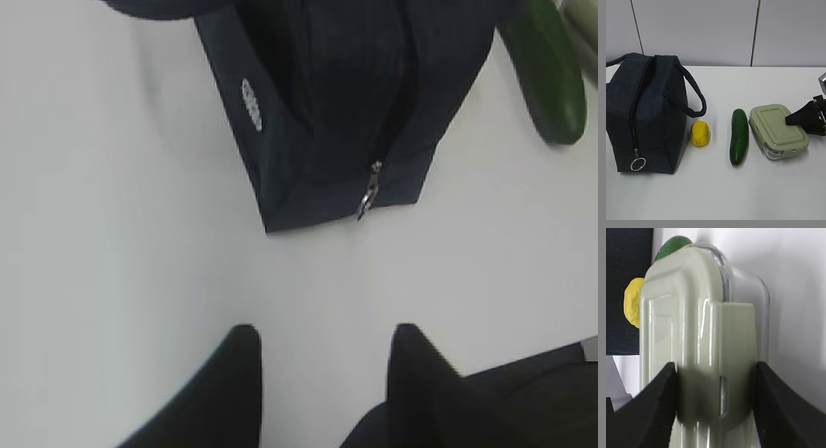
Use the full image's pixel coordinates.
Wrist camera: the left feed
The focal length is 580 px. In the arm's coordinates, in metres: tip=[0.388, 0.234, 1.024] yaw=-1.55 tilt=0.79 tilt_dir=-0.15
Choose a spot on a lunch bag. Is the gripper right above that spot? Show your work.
Lunch bag: pixel (337, 66)
Going straight down, the gripper lands at: (244, 441)
Offset right in the picture: about 0.024 m
Offset up in the picture: about 0.157 m
Picture right, in the arm's axes = (cos(yaw), sin(yaw)) = (cos(-1.55), sin(-1.55)) = (0.021, -1.000)
Picture up, in the arm's axes = (-sin(yaw), cos(yaw)) = (1.000, 0.021)
Move = offset right * picture right + offset up * picture up = 0.024 * (0.021, -1.000) + 0.157 * (1.000, 0.021) = (0.158, -0.021) m
Target = tip + move = (0.388, 0.234) + (0.158, -0.021) = (0.546, 0.213) m
Distance to move = sqrt(0.158^2 + (-0.021)^2) = 0.159 m
Lined up (within 0.02 m)? 0.159 >= 0.02, so no
